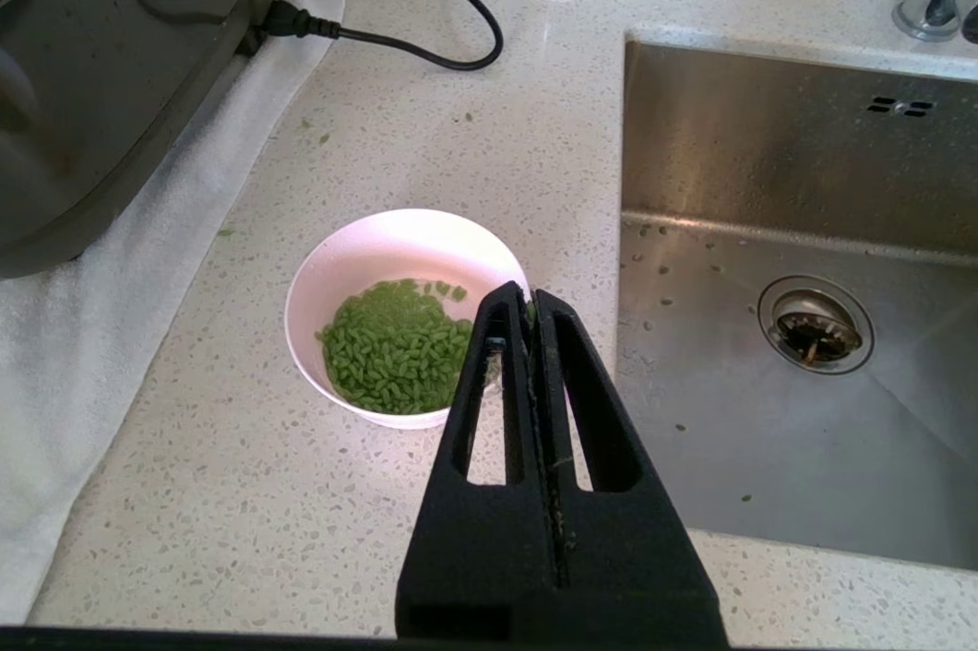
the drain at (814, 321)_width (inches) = 4
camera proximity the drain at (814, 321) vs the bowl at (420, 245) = bowl
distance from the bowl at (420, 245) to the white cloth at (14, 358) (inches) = 9
